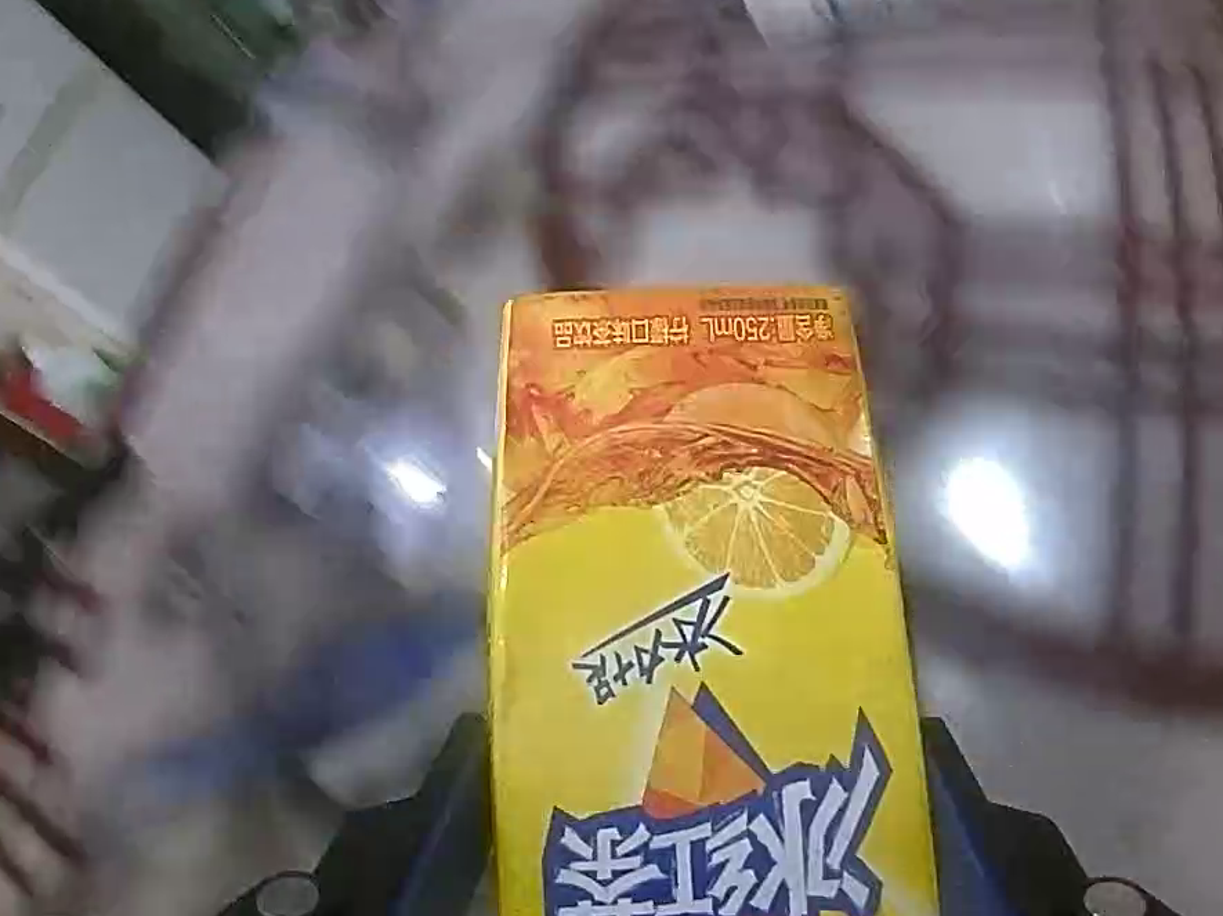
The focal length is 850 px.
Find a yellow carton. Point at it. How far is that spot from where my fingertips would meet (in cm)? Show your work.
Where the fingertips would meet: at (705, 762), depth ≈ 12.9 cm
Yellow carton: at (715, 851), depth ≈ 10.0 cm
Ahead = object depth - fingertip depth = 10.0 - 12.9 = -2.9 cm
Right of the fingertips ≈ 0.1 cm
Down from the fingertips ≈ 0.4 cm
Distance = sqrt(ahead^2 + right^2 + down^2) = sqrt((-2.9)^2 + 0.1^2 + 0.4^2) = 2.9 cm
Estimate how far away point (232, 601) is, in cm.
24.9
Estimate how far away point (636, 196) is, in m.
0.25
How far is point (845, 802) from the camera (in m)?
0.10
